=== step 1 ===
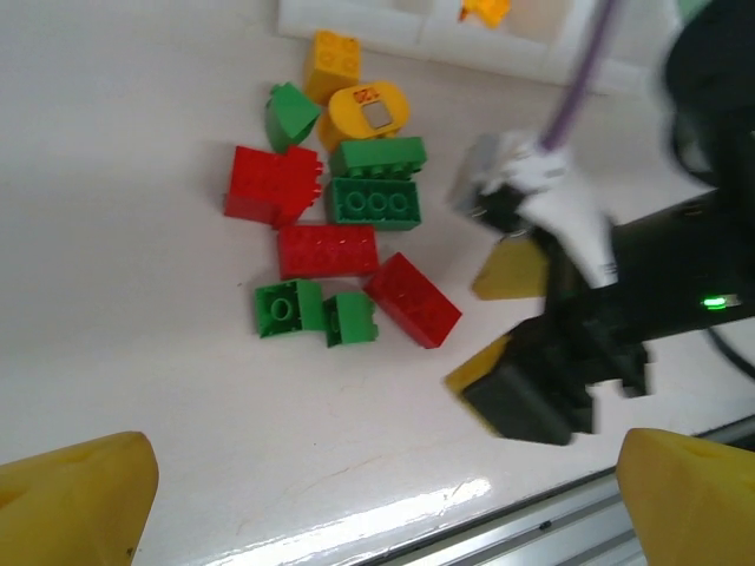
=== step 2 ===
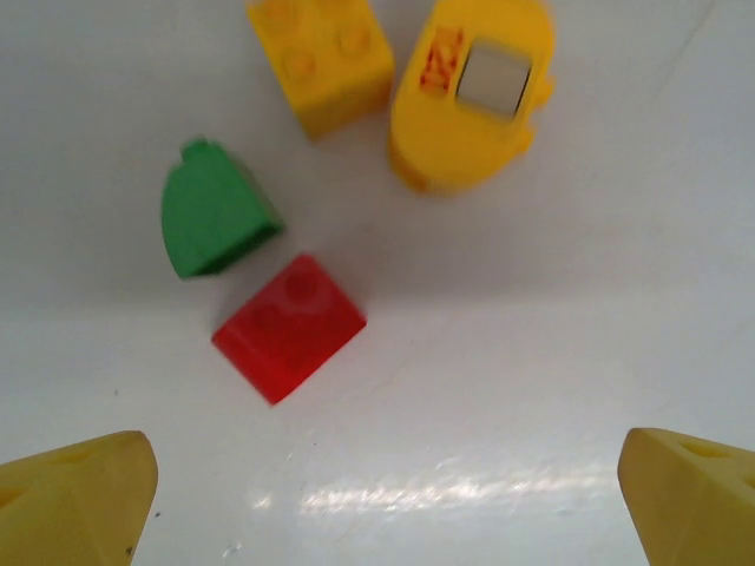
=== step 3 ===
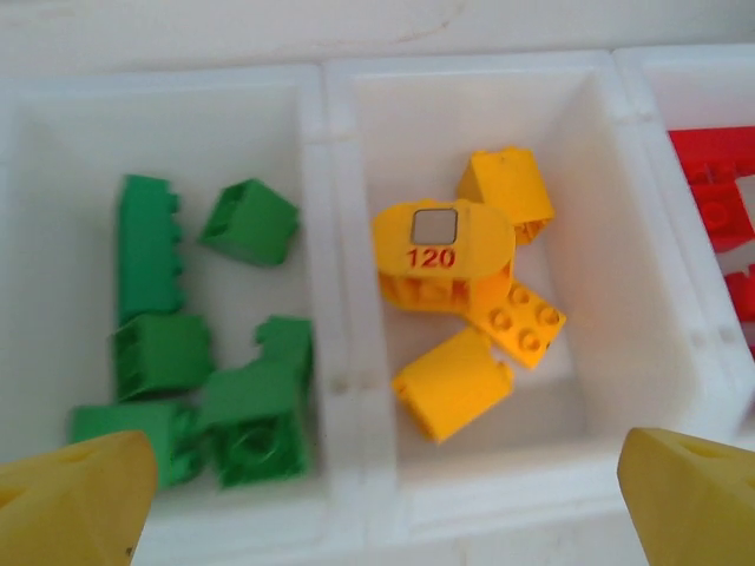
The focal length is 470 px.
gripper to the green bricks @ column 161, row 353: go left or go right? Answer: Left
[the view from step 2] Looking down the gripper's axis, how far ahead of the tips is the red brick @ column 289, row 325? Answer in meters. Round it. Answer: 0.06 m
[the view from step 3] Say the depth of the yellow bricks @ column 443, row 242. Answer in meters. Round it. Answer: 0.19 m
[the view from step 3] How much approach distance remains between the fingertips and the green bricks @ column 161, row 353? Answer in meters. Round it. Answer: 0.08 m
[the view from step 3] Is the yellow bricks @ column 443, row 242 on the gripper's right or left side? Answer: Right
